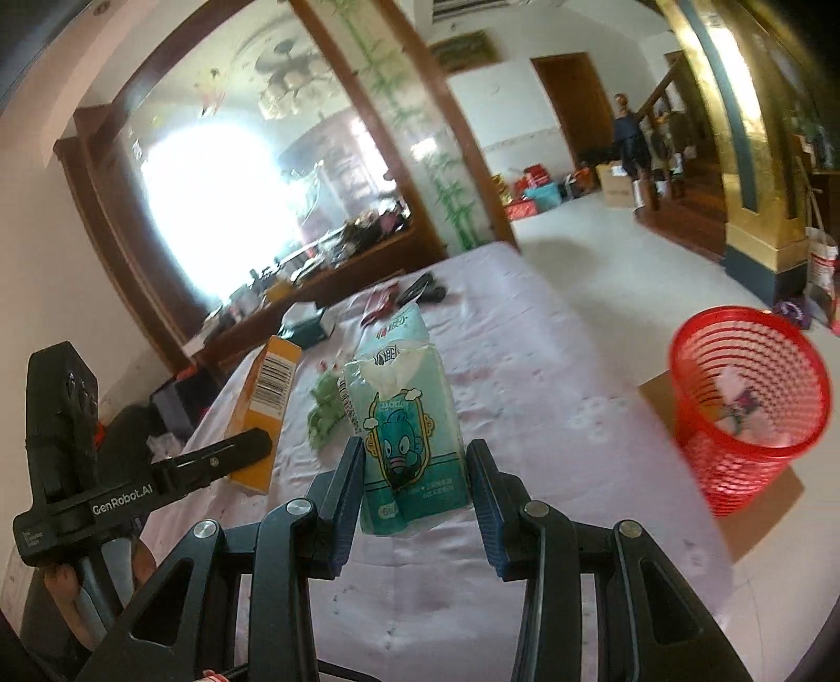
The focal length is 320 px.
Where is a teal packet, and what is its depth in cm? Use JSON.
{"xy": [407, 415], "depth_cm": 11.1}
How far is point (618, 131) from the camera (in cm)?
175.4
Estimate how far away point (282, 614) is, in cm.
4.3
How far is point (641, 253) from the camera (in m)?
1.867
